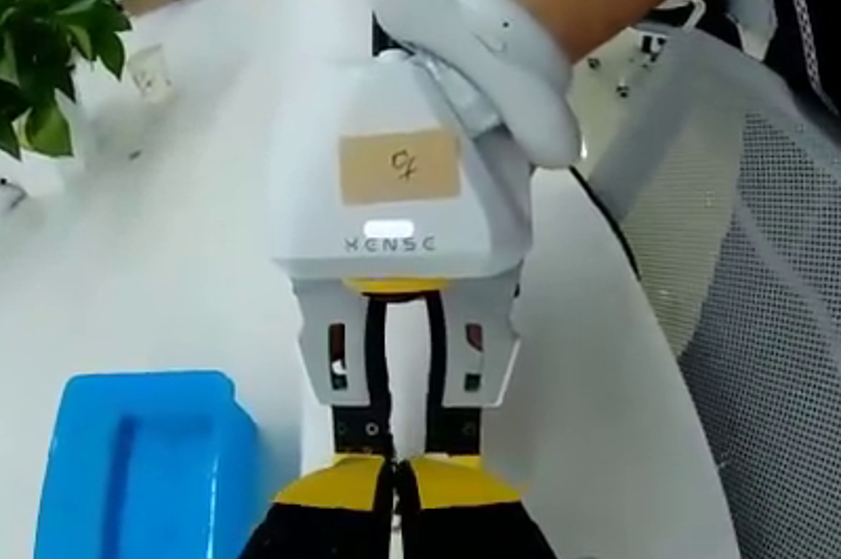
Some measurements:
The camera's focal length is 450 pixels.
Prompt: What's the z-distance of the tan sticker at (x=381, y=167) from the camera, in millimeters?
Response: 91mm

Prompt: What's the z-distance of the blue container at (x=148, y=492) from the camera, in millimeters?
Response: 212mm

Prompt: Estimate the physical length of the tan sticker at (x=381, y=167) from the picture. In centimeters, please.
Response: 2.5cm

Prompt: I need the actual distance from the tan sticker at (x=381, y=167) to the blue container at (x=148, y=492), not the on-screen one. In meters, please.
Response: 0.248m

